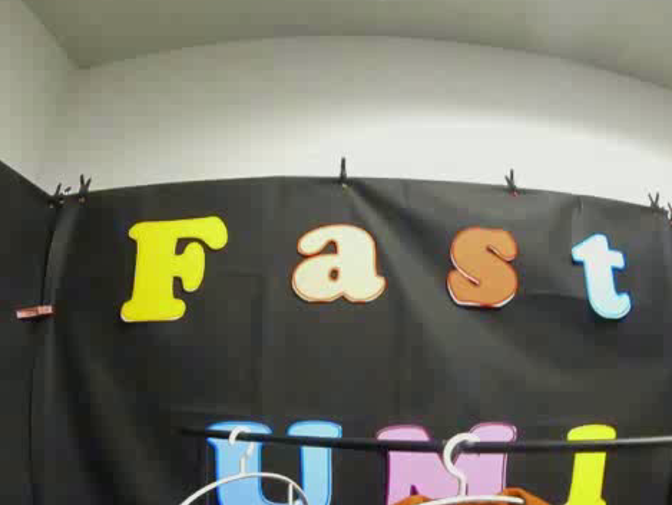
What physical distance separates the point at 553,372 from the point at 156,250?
3.681ft

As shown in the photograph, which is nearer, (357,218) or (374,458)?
(374,458)

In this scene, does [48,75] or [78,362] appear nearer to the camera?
[78,362]

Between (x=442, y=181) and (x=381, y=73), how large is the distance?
1028 millimetres

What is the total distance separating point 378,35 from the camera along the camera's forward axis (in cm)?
220.9

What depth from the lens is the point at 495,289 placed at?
1.167 metres

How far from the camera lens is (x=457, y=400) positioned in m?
1.032

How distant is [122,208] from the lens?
4.124ft

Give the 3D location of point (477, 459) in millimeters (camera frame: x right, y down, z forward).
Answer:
(349, 541, 947)

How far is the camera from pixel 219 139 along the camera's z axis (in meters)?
1.872

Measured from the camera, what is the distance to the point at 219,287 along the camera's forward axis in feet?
3.770

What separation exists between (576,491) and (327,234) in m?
1.019

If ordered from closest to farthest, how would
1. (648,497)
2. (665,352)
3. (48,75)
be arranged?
(648,497)
(665,352)
(48,75)

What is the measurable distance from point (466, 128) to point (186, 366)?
154.9cm

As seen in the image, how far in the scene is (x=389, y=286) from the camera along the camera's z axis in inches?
45.98

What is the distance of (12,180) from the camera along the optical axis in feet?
3.582

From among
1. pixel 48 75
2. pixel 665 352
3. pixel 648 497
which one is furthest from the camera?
pixel 48 75

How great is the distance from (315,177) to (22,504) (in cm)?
130.1

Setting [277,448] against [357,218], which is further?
[357,218]

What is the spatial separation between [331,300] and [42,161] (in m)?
1.689

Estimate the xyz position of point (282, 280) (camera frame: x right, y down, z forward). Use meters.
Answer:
(-0.135, 0.079, 1.165)

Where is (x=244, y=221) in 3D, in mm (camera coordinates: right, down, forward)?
(-247, -101, 1237)

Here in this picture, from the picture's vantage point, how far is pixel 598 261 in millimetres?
1204
